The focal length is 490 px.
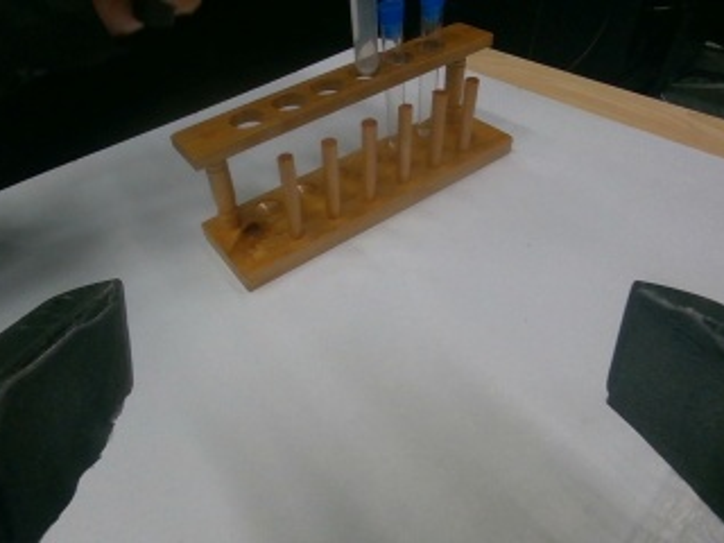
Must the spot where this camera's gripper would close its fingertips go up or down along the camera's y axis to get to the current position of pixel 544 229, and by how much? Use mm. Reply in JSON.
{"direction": "up", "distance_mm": 36}

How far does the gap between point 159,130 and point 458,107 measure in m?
0.281

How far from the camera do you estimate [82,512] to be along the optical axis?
0.702 feet

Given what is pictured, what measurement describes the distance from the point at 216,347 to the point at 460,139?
232mm

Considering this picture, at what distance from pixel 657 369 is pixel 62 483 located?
90 mm

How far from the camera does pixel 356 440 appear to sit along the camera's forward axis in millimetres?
237

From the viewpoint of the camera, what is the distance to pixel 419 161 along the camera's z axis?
0.372 m

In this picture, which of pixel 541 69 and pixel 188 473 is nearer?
pixel 188 473

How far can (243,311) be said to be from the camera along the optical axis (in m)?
0.296

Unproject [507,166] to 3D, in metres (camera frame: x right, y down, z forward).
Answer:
(0.111, -0.081, 0.391)

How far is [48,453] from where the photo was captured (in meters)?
0.061

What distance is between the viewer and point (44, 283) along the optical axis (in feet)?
1.047

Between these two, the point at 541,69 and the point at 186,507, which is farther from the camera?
the point at 541,69

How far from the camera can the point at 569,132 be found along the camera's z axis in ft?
1.380

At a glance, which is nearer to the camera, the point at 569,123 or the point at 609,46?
the point at 569,123

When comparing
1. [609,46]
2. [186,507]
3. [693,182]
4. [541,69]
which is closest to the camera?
[186,507]

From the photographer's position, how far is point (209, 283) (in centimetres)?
31.4

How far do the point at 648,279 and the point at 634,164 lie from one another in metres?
0.123

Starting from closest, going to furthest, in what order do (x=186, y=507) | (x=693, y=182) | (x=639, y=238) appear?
(x=186, y=507) < (x=639, y=238) < (x=693, y=182)

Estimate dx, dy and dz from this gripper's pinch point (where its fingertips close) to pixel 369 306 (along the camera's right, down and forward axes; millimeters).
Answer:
(5, 12, 184)

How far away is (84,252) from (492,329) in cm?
28.4

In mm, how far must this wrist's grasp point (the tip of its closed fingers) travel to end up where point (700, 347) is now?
63

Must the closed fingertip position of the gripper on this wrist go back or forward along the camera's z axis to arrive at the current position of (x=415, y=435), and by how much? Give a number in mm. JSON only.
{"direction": "forward", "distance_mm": 126}

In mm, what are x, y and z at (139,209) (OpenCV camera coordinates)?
(-177, -49, 374)

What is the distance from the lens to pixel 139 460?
231mm

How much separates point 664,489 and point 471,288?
0.133 metres

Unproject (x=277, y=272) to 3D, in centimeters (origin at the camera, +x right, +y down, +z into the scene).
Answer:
(-5.5, 0.1, 31.1)
